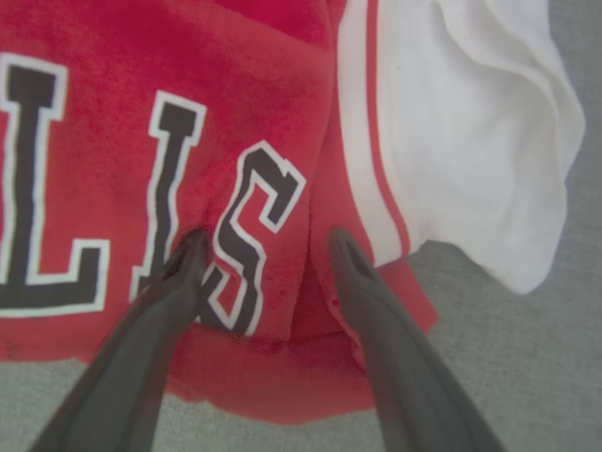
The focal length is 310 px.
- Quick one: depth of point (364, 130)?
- Approximately 112 mm.
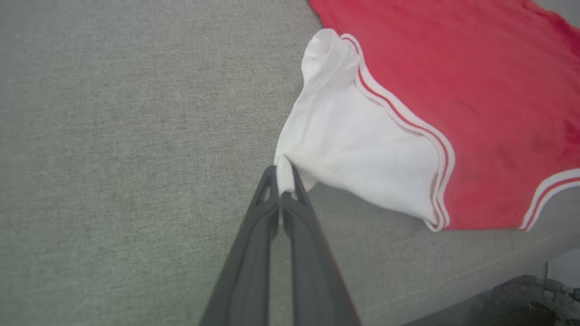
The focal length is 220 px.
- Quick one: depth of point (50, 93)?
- Approximately 144 mm.
